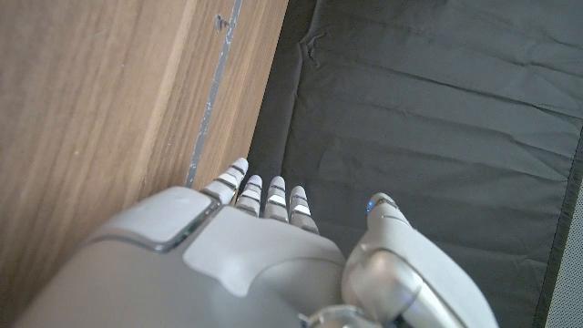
- Which lies at the greater depth: the spot at (328, 142) or the spot at (136, 17)?
- the spot at (328, 142)
- Which lies at the greater depth: the spot at (475, 171) or the spot at (56, 18)?
- the spot at (475, 171)
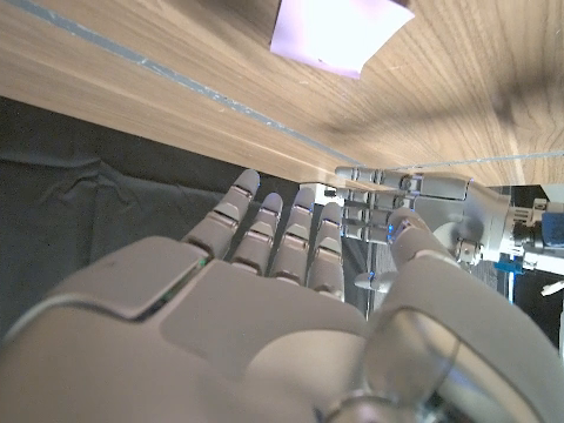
- Which lies at the greater depth: the spot at (374, 112) or the spot at (6, 134)?
- the spot at (6, 134)
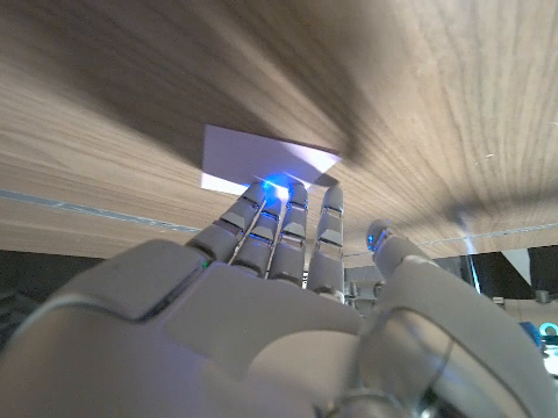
- Which lies at the greater depth: the spot at (99, 130) or the spot at (371, 22)?
- the spot at (99, 130)
